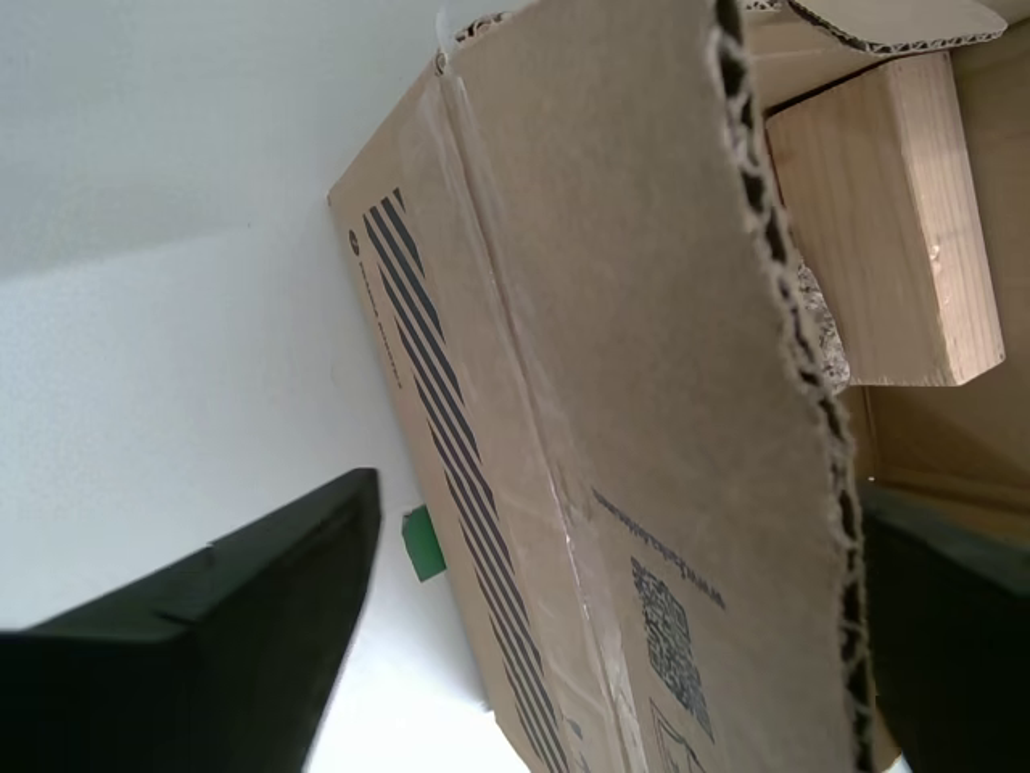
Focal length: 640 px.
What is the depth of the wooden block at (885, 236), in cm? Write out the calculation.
Physical size ≈ 12.1 cm
Endpoints: (855, 77), (913, 384)
Size in the image = sqrt((913 - 855)^2 + (384 - 77)^2) = 312 px
Depth = focal length * physical size / size in the image = 640 * 12.1 / 312 = 24.8 cm
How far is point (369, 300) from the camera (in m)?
0.191
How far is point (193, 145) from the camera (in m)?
0.181
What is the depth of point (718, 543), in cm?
5.5
